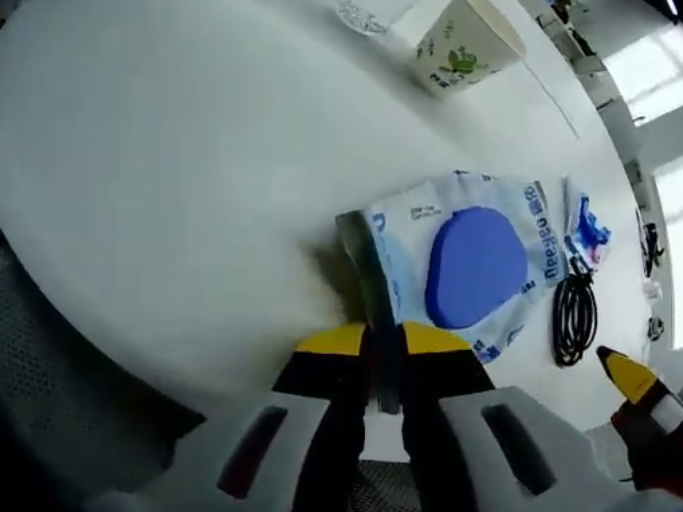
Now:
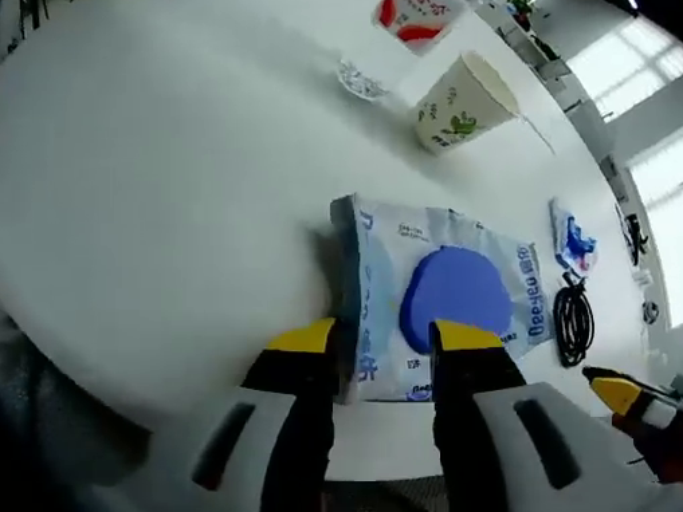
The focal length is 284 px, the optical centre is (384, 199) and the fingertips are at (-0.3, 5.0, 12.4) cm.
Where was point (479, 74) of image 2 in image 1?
[481, 10]
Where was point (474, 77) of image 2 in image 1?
[474, 11]
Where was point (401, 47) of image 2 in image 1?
out of view
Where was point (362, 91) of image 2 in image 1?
[361, 27]
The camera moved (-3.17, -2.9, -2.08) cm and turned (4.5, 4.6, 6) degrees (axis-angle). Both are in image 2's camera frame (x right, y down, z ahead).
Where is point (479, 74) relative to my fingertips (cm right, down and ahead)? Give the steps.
In image 1: (481, 10)
Lens distortion: too large to triangulate
Depth by eye ≈ 20.9 cm
Right of the camera ≈ 7.9 cm
Down from the camera ≈ -10.4 cm
From the fingertips = (right, down, depth) - fingertips = (7.9, -10.4, 20.9) - (-0.3, 5.0, 12.4) = (8.2, -15.4, 8.5) cm
Would the fingertips close on that exact spot? no
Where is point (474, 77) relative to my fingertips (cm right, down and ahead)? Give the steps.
In image 1: (474, 11)
Lens distortion: noticeable, but triangulation still works here
Without the rotation = (474, 11) rotated by (-4.5, -4.6, -6) degrees = (428, 38)
Disparity in x = 428 - 474 = -46 px
Pixels from centre = 428 - 384 = 44 px
Depth = (focal length × move right - pixels from centre × move ahead) / disparity = (284 × (-3.17) - 44 × (-2.08)) / (-46) = (-900.28 - (-91.52)) / (-46) = -808.76 / (-46) = 17.6 cm
Right of the camera ≈ 6.2 cm
Down from the camera ≈ -8.5 cm
From the fingertips = (right, down, depth) - fingertips = (6.2, -8.5, 17.6) - (-0.3, 5.0, 12.4) = (6.5, -13.5, 5.2) cm
Would the fingertips close on that exact spot? no
